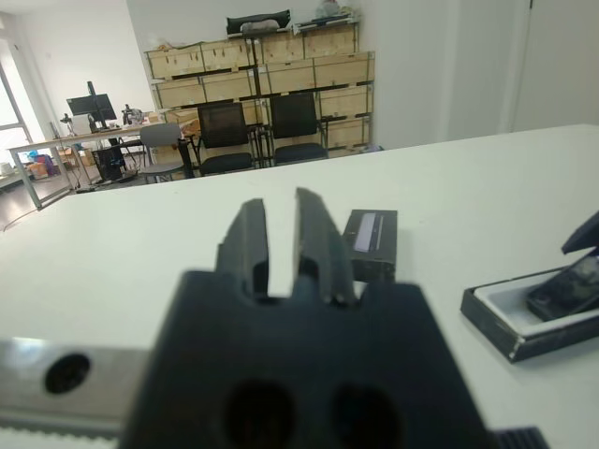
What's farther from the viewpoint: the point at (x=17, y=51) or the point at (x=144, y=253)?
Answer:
point at (x=17, y=51)
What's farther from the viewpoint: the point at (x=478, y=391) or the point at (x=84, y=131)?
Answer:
point at (x=84, y=131)
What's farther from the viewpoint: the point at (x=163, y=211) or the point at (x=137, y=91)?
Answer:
point at (x=137, y=91)
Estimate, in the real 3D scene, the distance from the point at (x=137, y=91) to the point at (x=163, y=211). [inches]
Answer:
143.5
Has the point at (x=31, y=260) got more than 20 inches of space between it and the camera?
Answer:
no
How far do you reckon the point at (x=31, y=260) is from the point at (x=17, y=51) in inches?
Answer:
178.8
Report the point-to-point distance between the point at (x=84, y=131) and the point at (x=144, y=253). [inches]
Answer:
117.6
